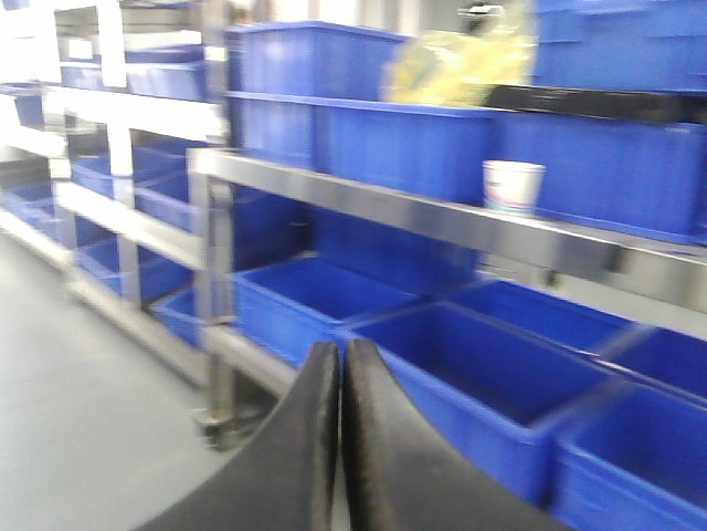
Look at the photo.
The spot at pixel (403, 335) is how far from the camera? 1.34m
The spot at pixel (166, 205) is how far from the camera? 1.83m
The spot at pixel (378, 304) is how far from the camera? 1.56m
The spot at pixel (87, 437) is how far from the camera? 1.62m
